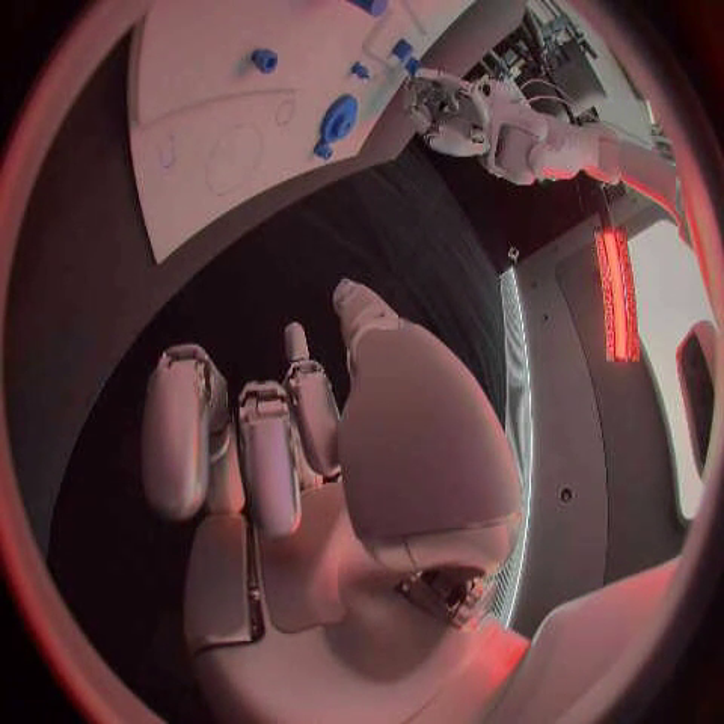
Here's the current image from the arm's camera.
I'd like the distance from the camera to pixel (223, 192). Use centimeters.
15.0 cm

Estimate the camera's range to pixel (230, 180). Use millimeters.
145 mm

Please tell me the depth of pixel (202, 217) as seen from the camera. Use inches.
5.8 in

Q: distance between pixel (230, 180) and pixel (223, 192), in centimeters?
1.2 cm

